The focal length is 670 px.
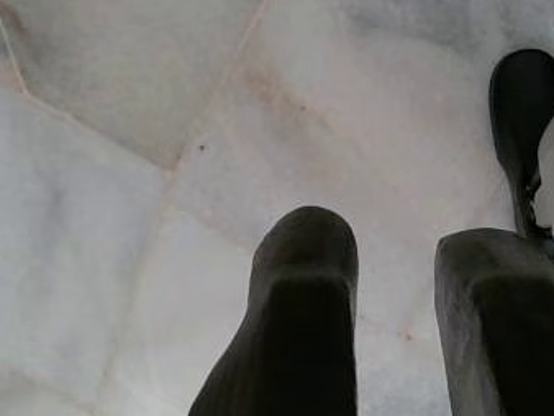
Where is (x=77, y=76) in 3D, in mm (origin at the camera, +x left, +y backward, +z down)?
(193, -676, -129)

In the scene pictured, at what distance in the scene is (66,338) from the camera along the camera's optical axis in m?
0.737

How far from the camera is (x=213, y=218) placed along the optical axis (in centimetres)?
67.3

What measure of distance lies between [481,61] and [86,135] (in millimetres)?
393

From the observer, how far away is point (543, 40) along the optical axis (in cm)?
57.5

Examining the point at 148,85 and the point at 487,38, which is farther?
the point at 148,85

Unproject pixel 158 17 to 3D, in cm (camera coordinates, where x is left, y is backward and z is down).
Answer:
(11.1, -64.8, -18.1)

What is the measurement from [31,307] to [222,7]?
1.237 feet

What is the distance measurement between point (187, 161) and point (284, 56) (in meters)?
0.141

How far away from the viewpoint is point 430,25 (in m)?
0.594

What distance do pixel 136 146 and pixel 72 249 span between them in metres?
0.133

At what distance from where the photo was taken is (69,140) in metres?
0.691

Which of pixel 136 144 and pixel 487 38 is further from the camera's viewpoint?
pixel 136 144

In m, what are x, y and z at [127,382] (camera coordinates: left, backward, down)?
(0.158, -0.731, 0.189)

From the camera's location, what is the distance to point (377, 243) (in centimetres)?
64.1

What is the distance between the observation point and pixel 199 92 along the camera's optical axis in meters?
0.652

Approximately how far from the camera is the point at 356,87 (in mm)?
619

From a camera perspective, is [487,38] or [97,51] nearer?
[487,38]

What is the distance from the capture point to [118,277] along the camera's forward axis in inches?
27.89

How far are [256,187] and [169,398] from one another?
0.829 ft

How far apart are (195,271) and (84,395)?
0.198 metres
